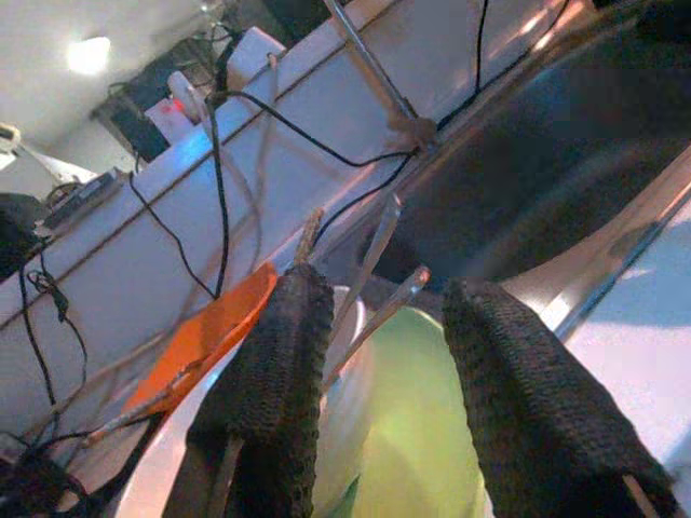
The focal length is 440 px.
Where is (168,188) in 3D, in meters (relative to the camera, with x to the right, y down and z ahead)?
(-0.229, -0.091, 0.553)

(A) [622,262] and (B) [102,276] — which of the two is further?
(B) [102,276]

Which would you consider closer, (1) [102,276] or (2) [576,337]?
(2) [576,337]

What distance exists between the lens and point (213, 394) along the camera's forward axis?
0.216ft

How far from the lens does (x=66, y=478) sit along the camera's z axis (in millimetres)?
483

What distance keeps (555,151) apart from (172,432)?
0.584 meters

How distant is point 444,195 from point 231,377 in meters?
0.542

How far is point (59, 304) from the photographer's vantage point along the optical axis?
0.482 meters

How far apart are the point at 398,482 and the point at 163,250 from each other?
1.559ft

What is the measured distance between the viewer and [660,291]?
184mm

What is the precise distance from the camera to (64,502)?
43.8 cm

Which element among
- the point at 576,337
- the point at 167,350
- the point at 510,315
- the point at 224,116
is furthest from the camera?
the point at 224,116

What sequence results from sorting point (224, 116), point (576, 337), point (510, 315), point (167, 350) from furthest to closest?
point (224, 116), point (167, 350), point (576, 337), point (510, 315)

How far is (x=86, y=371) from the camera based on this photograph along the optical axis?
55.8 centimetres

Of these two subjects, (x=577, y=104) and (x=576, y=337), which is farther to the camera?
(x=577, y=104)

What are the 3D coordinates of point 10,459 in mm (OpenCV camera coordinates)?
(-385, 228, 492)

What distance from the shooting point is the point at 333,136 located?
62.1 centimetres

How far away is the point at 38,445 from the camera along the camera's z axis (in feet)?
1.767

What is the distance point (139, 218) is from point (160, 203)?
32 millimetres

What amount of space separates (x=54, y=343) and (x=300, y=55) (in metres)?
0.490

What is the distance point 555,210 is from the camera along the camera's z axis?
23.08 inches

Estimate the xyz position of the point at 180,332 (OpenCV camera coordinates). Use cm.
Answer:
(-19.2, 8.5, 49.8)

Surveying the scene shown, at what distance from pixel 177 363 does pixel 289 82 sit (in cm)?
38.3
